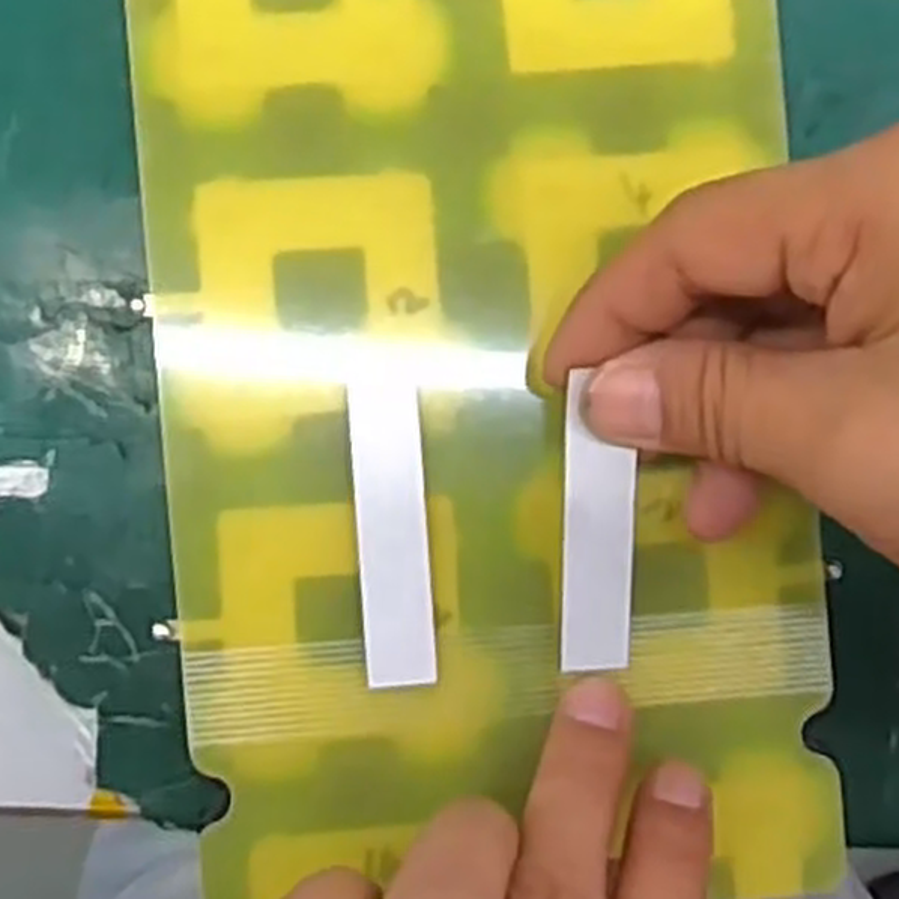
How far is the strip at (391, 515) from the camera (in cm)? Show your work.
Edge pixels: (381, 379), (403, 687)
True size ≈ 6.5 cm
Size in pixels = sqrt((403 - 381)^2 + (687 - 379)^2) = 309 px
Focal length ≈ 1190 px
Distance from the camera = focal length * true size / size in pixels = 1190 * 6.5 / 309 = 25.0 cm
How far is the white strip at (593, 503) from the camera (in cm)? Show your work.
Edge pixels: (594, 369), (588, 672)
True size ≈ 6.3 cm
Size in pixels = sqrt((594 - 588)^2 + (672 - 369)^2) = 303 px
Distance from the camera = focal length * true size / size in pixels = 1190 * 6.3 / 303 = 24.7 cm
